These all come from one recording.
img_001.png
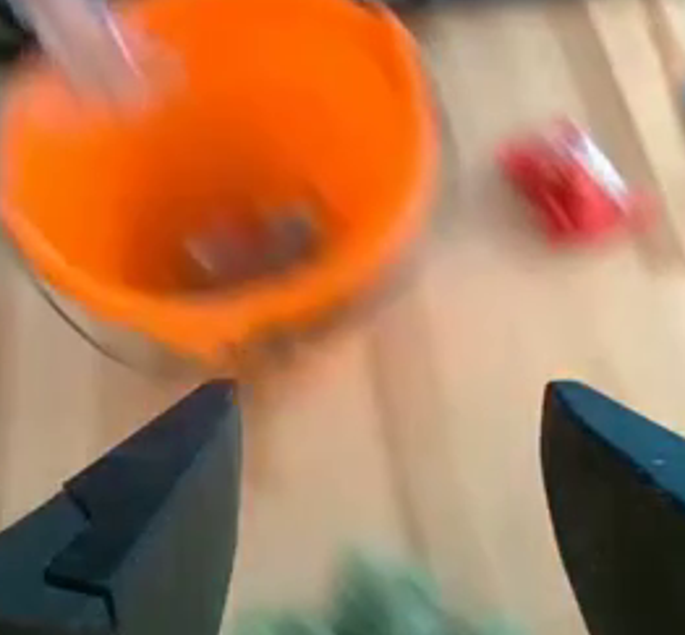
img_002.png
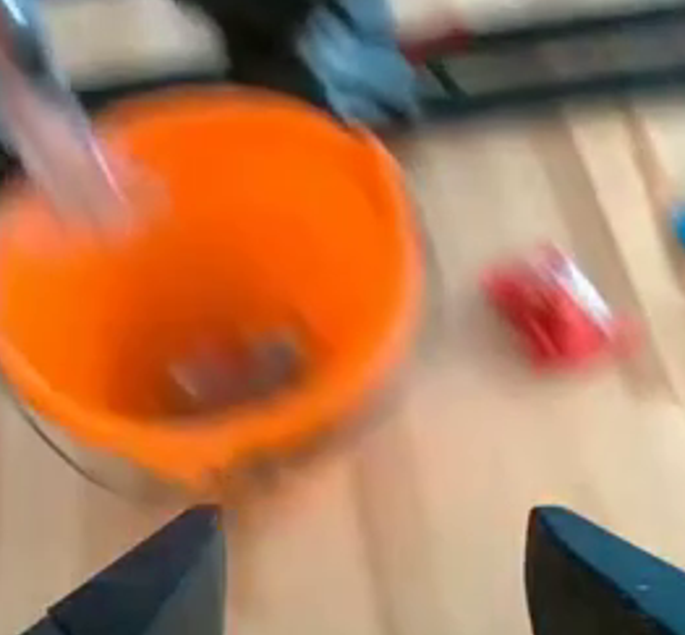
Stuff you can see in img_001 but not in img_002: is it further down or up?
down
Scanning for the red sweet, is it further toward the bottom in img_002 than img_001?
yes
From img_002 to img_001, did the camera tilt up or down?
down
